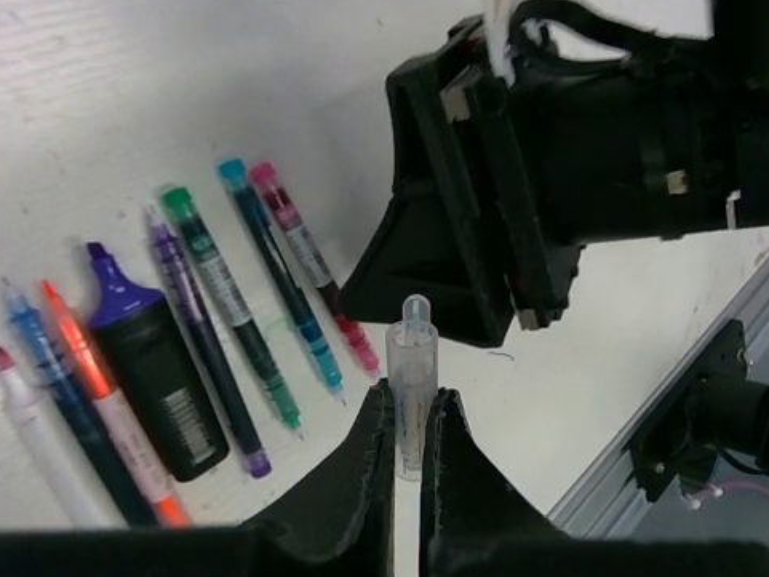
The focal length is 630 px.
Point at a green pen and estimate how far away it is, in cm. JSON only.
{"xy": [176, 200], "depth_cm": 23.2}
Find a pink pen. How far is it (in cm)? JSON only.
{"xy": [262, 175], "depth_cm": 25.4}
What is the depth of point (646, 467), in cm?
50.9
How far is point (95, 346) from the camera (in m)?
0.217
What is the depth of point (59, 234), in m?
0.210
